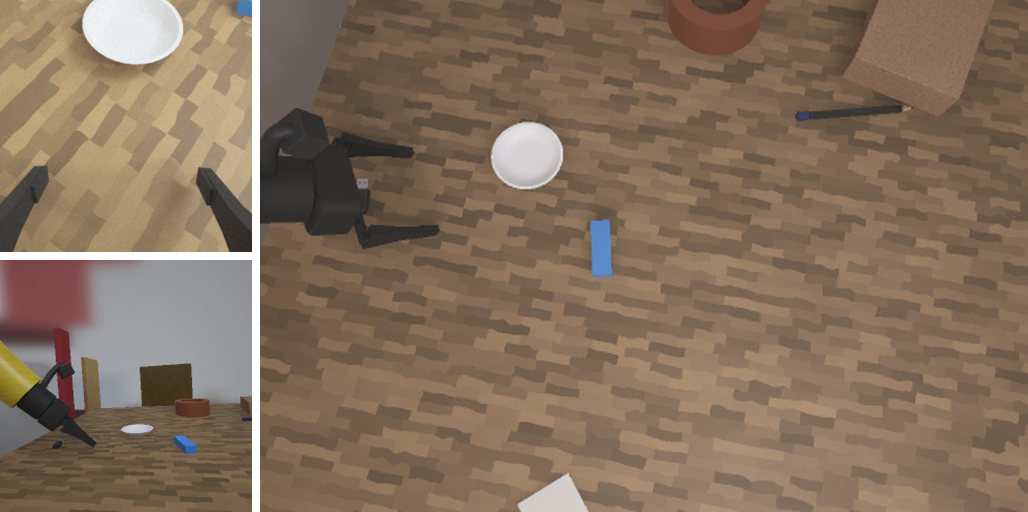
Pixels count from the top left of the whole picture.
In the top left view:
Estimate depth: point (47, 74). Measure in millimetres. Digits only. 178
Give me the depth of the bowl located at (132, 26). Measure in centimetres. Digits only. 19.9
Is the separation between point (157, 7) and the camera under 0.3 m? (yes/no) Yes
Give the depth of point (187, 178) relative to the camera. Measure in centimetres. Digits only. 15.2
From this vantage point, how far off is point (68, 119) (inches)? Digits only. 6.4
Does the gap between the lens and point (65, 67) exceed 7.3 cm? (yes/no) Yes
